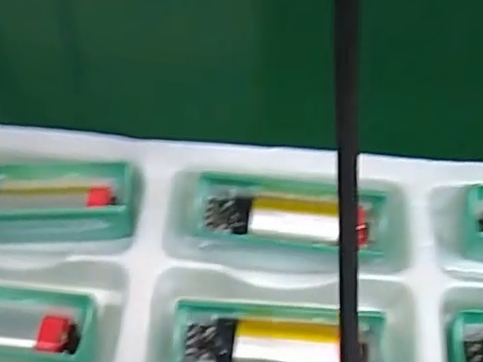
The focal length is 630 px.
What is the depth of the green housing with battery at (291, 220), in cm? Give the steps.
Edge pixels: (194, 204), (390, 223)
Actual span ≈ 8.3 cm
Span in the image = √((390 - 194)² + (223 - 204)²) = 197 px
Depth = focal length × actual span / span in the image = 630 × 8.3 / 197 = 26.5 cm
